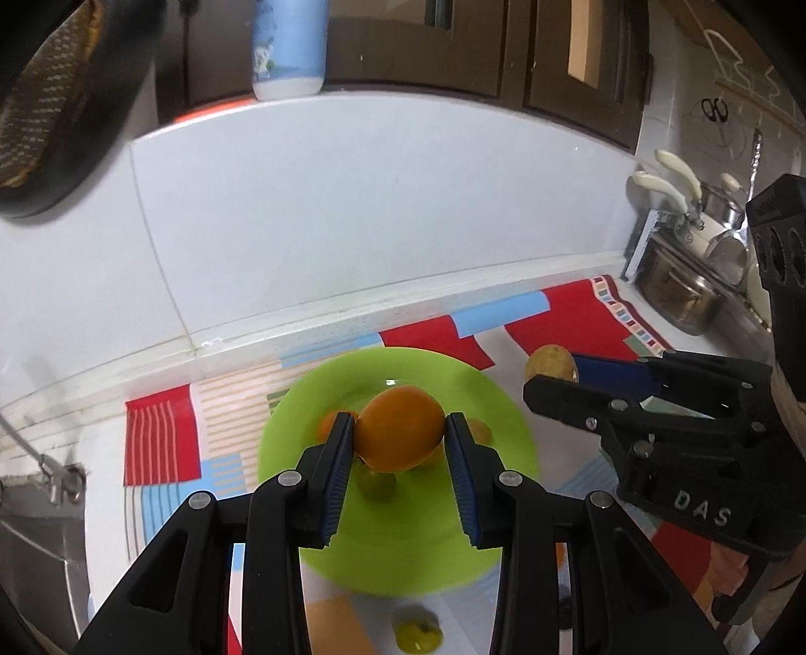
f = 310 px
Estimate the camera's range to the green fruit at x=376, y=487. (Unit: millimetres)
Approx. 197 mm
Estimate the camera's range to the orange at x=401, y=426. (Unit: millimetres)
Approx. 106 mm
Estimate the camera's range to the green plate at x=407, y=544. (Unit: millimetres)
Approx. 180 mm
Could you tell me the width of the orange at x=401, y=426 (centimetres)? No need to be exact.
Approx. 3 cm
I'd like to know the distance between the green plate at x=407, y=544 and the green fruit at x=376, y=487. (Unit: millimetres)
Approx. 47 mm
